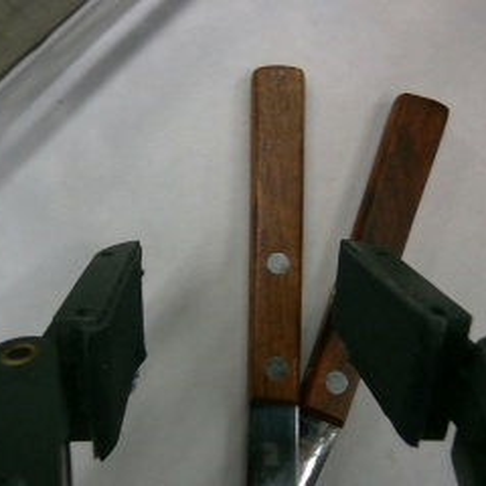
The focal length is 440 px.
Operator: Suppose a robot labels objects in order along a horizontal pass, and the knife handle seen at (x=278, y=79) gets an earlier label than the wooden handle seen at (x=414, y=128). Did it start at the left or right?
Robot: left
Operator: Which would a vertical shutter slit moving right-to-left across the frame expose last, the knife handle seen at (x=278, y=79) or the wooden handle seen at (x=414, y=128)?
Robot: the knife handle
